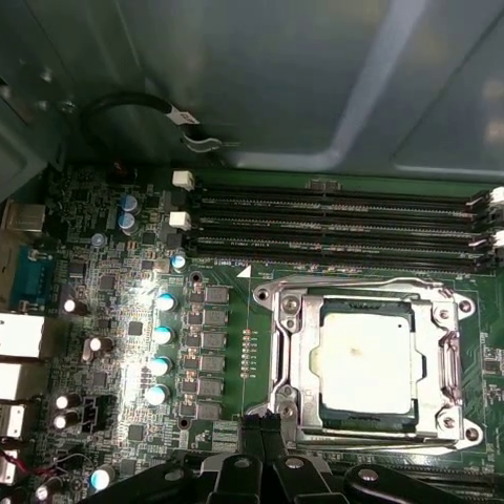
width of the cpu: 4 cm
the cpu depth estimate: 18 cm
